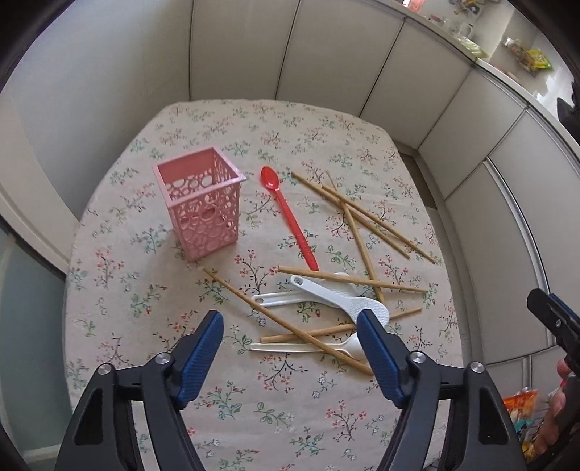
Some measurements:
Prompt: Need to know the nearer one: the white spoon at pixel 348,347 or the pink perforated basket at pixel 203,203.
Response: The pink perforated basket.

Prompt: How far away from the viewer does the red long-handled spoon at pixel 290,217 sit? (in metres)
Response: Around 0.311 m.

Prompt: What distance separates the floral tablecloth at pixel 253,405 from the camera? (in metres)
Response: Around 0.200 m.

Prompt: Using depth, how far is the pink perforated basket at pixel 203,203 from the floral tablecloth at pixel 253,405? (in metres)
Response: Around 0.217 m.

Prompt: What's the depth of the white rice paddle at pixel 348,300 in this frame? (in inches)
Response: Around 10.5 in.

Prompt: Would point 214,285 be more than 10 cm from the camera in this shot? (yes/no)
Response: Yes.

